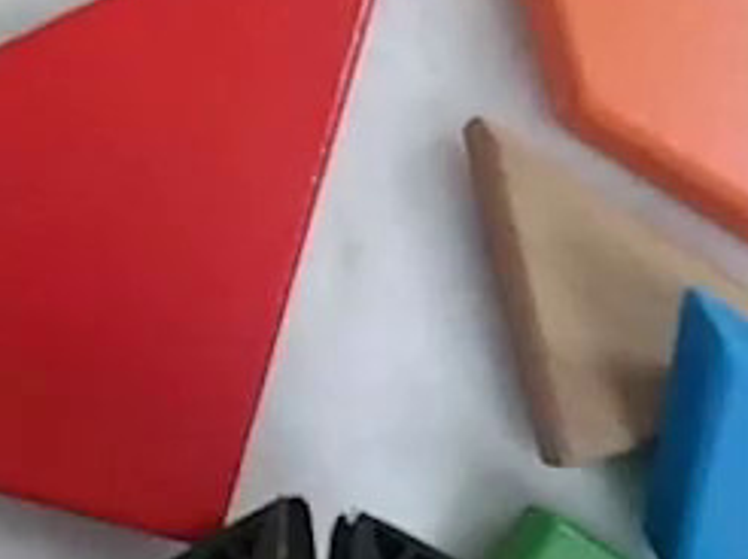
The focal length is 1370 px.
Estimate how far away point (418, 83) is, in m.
0.13
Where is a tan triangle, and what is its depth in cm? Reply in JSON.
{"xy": [591, 281], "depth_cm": 12.9}
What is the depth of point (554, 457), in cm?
13.0
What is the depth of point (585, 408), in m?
0.13
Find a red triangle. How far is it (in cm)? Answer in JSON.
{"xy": [10, 281], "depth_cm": 11.6}
